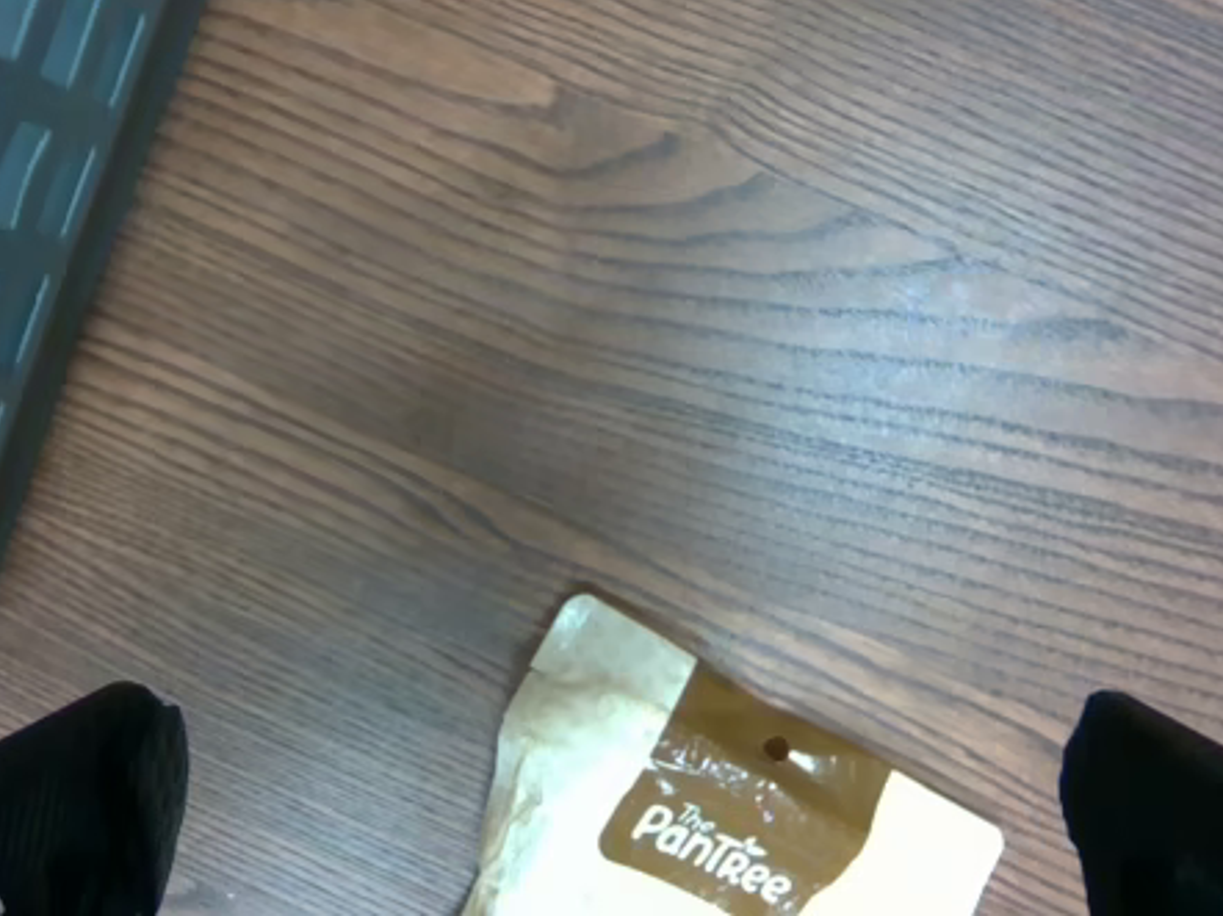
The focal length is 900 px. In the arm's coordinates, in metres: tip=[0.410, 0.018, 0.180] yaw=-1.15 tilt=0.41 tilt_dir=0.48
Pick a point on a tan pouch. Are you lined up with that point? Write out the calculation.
Tan pouch: pixel (682, 803)
Going straight down, the gripper lands at: (617, 502)
Gap right in the picture ≈ 0.020 m
Gap up in the picture ≈ -0.089 m
Picture right, in the arm's axes = (cos(yaw), sin(yaw)) = (cos(-1.15), sin(-1.15)) = (0.408, -0.913)
Picture up, in the arm's axes = (-sin(yaw), cos(yaw)) = (0.913, 0.408)
Move = gap right × picture right + gap up × picture up = 0.020 × (0.408, -0.913) + (-0.089) × (0.913, 0.408) = (-0.073, -0.055) m
New position = tip + move = (0.410, 0.018) + (-0.073, -0.055) = (0.337, -0.037) m
Distance to move = √((-0.073)² + (-0.055)²) = 0.091 m
Lined up (within 0.02 m)? 0.091 ≥ 0.02, so no
